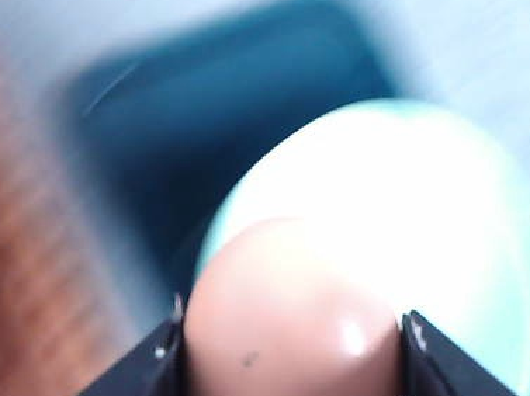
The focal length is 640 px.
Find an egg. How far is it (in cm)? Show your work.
Pixel: (295, 391)
Endpoints: (187, 367), (401, 367)
Size in the image = 401 - 187 = 214 px
Real size ≈ 3.8 cm
Depth = focal length · real size / size in the image = 640 · 3.8 / 214 = 11.4 cm
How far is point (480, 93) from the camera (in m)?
0.360
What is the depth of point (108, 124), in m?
0.281
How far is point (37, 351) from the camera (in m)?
0.201
